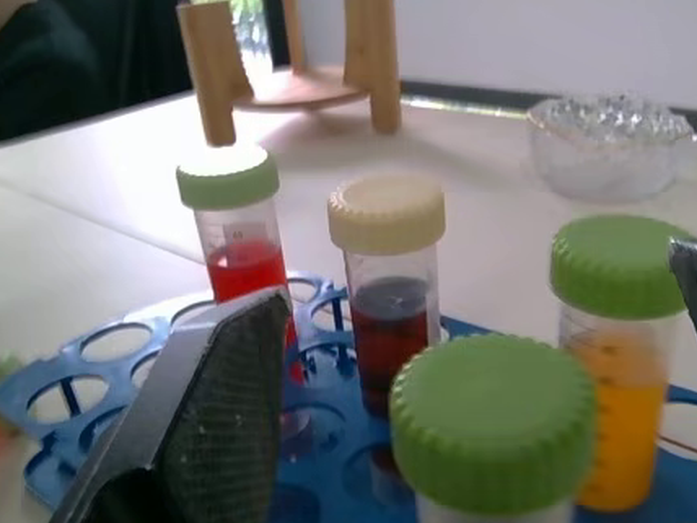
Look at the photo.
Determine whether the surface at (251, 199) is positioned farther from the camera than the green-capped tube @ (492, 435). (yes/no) yes
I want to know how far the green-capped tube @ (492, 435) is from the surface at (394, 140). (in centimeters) 53.3 cm
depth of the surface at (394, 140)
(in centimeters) 61.4 cm
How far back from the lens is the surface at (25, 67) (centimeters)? 98.8 cm
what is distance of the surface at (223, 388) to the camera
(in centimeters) 7.8 cm
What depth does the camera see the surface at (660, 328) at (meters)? 0.146 m
